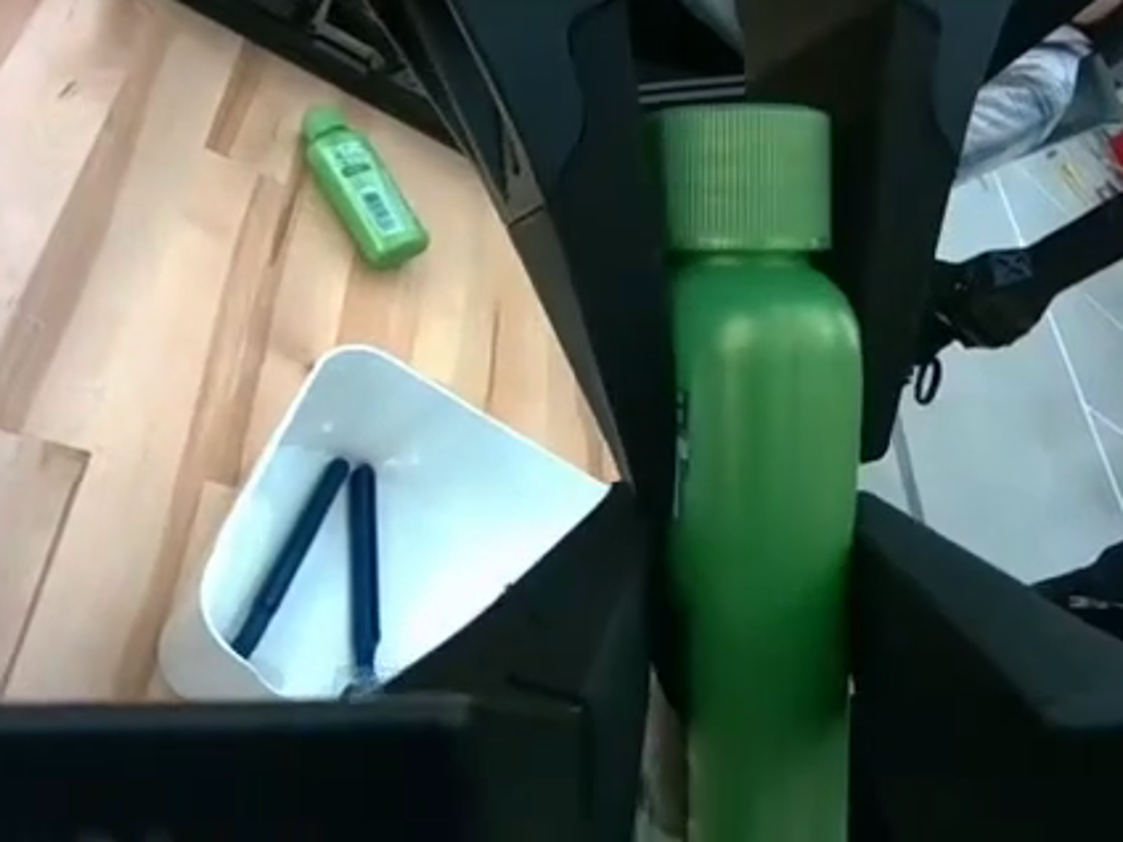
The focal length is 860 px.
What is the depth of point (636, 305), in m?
0.088
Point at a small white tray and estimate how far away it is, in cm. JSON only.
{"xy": [486, 499], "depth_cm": 44.2}
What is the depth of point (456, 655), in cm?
6.4
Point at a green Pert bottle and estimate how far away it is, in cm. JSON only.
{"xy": [769, 329], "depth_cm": 8.6}
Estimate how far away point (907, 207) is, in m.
0.097
